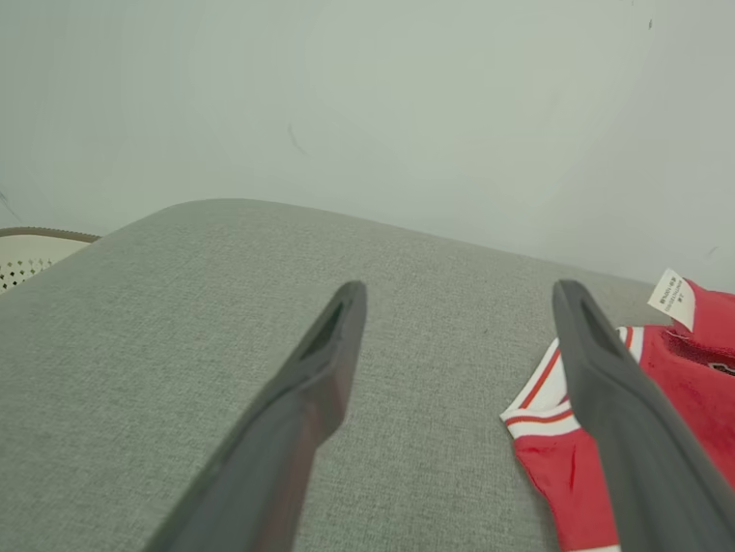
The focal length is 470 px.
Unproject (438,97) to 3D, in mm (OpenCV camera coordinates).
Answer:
(82, -211, 545)

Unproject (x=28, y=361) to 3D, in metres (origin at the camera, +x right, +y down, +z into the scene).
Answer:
(-0.173, 0.044, 0.268)

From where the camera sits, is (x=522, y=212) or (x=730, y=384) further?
(x=522, y=212)

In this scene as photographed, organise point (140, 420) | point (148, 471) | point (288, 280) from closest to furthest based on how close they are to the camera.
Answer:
point (148, 471), point (140, 420), point (288, 280)

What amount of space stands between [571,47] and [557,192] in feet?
0.538

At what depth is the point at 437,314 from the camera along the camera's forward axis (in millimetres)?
314

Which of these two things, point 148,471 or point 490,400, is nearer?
point 148,471

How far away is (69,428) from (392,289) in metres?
0.196

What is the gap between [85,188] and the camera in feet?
2.341

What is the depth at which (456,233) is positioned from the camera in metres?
0.609

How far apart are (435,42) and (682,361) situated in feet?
1.420

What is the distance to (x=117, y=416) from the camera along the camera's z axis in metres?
0.235

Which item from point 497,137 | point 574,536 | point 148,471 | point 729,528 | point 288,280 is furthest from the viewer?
point 497,137

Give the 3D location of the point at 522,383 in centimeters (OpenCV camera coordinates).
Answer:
(9.0, 6.2, 26.1)

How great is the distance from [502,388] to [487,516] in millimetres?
78

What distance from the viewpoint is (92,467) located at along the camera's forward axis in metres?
0.212

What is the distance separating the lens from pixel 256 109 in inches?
23.86

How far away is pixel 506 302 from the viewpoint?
0.339 metres

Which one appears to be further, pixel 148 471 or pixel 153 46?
pixel 153 46

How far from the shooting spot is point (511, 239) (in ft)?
1.948

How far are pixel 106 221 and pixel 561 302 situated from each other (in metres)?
0.756

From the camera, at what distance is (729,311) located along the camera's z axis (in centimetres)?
24.7

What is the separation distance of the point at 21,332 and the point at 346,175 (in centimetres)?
39.6
